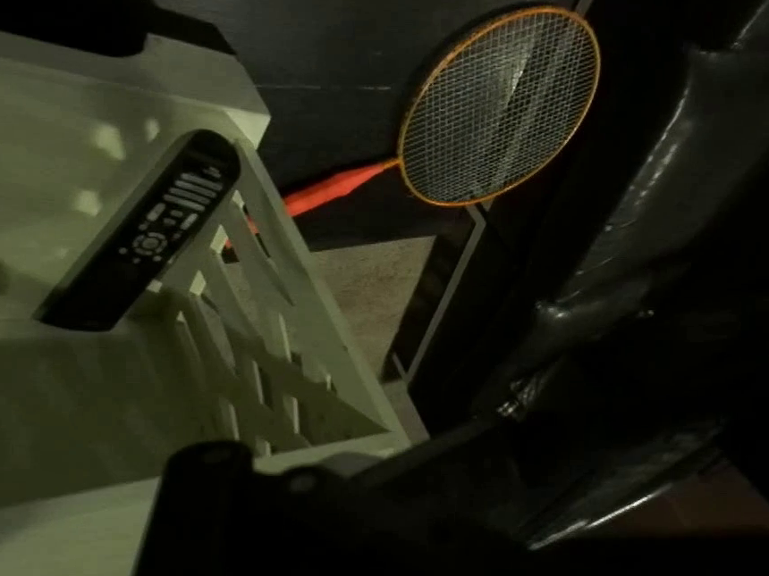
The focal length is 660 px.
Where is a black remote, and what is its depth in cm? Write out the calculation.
Location: (89, 305)
Opposite edges: (124, 221), (169, 260)
Span in the image = √((169 − 124)² + (260 − 221)²) = 60 px
Actual span ≈ 5.1 cm
Distance = focal length × actual span / span in the image = 660 × 5.1 / 60 = 56.1 cm
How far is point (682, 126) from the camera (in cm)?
107.5
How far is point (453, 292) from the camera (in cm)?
163.9
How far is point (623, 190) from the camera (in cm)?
116.3
